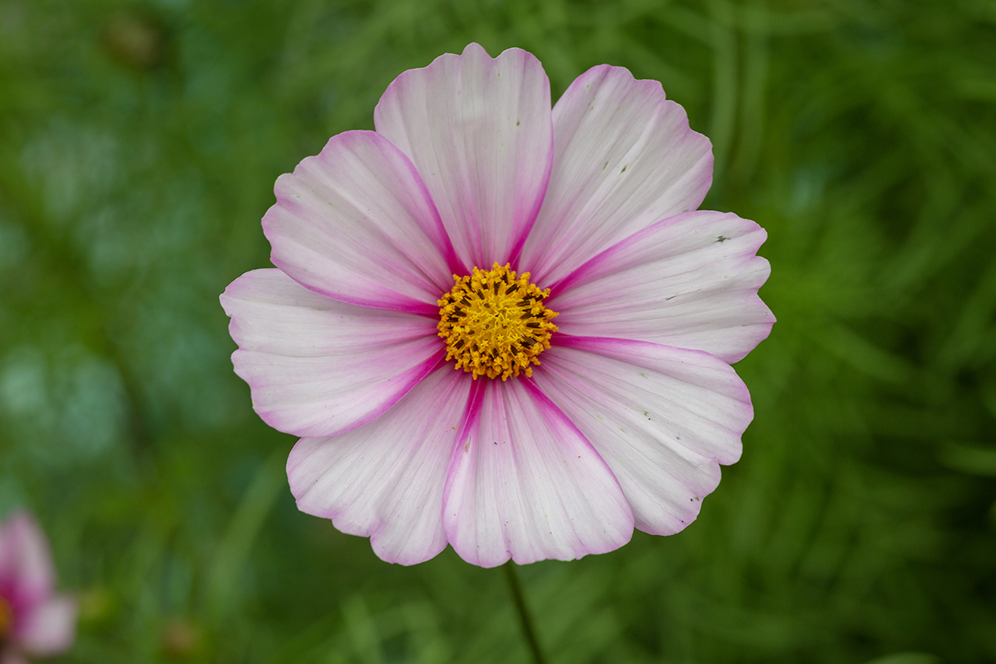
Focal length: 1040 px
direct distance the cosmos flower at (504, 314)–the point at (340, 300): 0.9 inches.
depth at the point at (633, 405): 5.6 inches.
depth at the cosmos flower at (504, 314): 5.9 inches.
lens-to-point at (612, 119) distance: 5.5 inches.
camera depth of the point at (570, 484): 5.5 inches.
